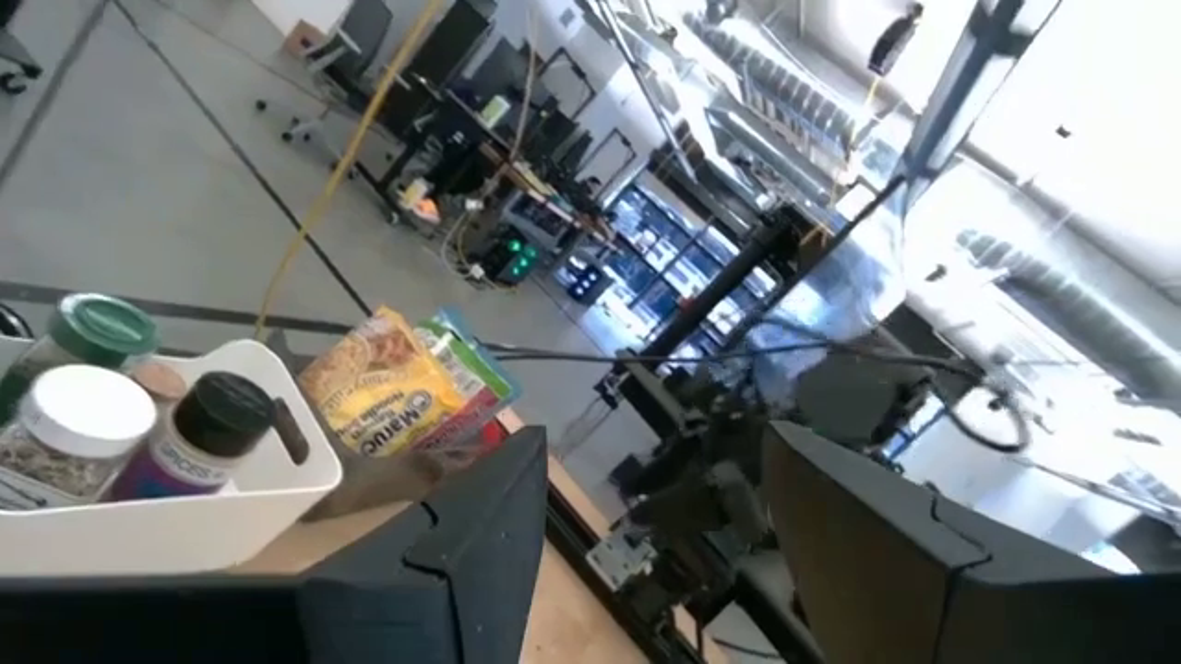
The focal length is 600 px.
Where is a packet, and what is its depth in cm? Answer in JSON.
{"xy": [379, 388], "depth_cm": 49.7}
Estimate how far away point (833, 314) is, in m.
1.184
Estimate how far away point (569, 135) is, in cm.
510.3
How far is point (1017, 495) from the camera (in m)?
4.528
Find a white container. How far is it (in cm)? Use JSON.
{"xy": [194, 533], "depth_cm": 31.8}
